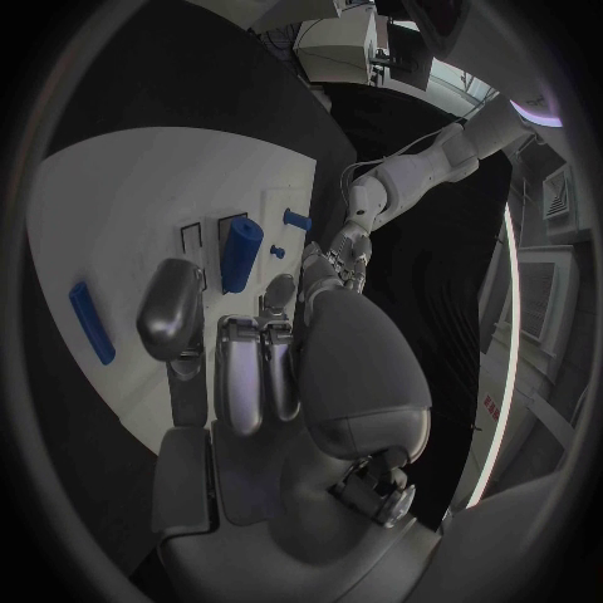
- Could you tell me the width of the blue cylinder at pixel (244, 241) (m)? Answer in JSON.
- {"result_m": 0.032}
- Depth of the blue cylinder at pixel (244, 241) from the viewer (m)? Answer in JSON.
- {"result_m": 0.149}
